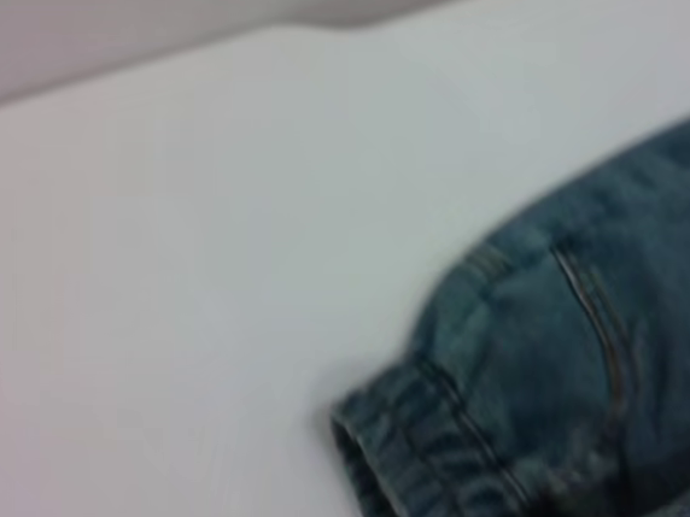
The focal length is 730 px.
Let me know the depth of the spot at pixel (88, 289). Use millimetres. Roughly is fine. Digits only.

347

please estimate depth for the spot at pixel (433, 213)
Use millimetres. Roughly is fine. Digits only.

346

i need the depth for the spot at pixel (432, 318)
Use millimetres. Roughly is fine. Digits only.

310

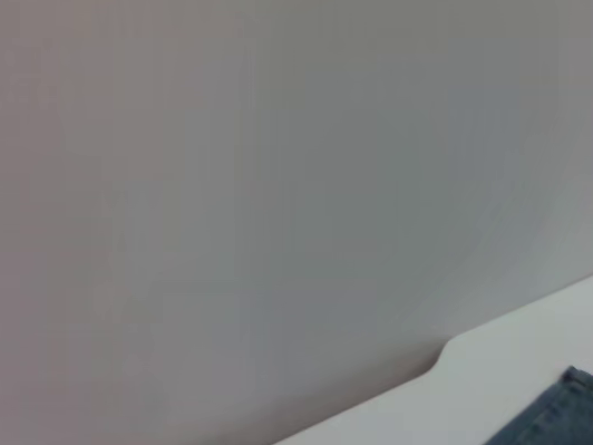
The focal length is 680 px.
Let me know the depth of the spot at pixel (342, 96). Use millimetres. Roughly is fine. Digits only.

427

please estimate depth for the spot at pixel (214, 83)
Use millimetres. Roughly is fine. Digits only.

379

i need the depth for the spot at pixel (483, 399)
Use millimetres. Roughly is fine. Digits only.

540

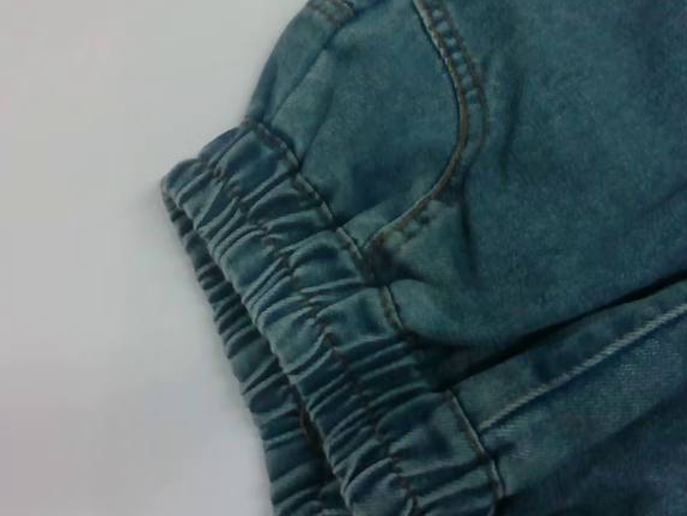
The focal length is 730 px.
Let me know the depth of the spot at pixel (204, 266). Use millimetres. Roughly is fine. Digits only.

261

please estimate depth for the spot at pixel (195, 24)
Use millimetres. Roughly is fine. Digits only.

295

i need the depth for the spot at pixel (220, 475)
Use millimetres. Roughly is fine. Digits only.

245

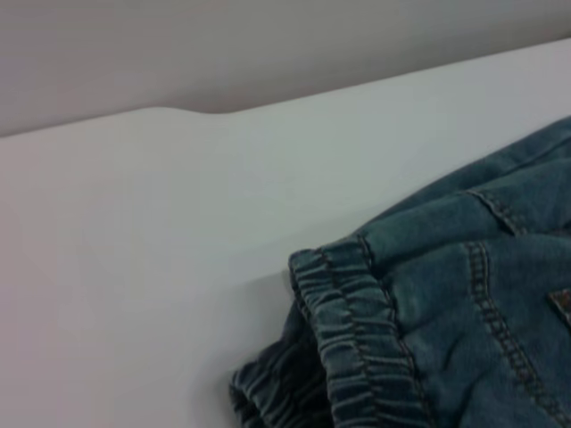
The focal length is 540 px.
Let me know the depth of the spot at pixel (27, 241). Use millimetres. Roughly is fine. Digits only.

339

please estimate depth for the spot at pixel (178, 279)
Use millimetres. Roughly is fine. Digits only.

319

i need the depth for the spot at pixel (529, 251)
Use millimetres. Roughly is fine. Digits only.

295

